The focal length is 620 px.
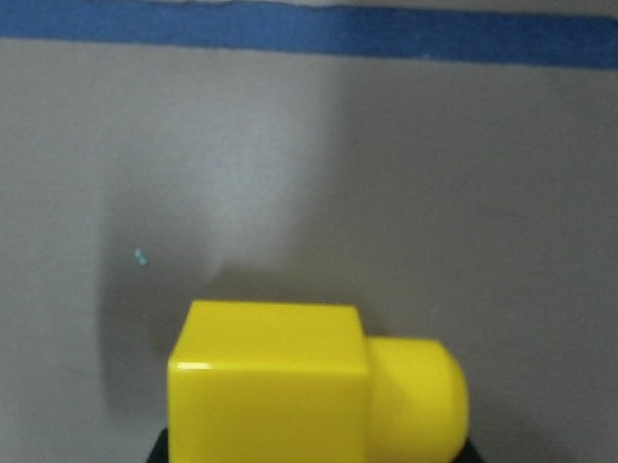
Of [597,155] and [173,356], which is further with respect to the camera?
[597,155]

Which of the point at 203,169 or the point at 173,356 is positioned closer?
the point at 173,356

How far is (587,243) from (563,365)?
30 millimetres

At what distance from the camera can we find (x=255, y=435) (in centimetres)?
11.3

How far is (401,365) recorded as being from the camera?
125mm

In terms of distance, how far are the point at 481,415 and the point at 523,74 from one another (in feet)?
0.262

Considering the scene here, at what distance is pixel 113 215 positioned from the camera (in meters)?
0.144

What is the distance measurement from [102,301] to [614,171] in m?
0.120

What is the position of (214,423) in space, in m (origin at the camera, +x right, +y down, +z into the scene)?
(-0.017, 0.035, 0.112)

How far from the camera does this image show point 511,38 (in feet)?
0.433

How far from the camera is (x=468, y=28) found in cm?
13.2

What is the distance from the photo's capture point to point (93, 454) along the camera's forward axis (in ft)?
0.525

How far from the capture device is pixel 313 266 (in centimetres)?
14.6

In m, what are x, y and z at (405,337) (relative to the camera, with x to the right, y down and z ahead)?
(0.023, 0.025, 0.150)

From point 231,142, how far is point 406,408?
0.067m

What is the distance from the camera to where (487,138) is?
0.138 metres

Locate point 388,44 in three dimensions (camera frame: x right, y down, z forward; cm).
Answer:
(1.7, -4.0, 13.3)

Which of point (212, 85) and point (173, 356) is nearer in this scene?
point (173, 356)

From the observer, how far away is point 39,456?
161 millimetres
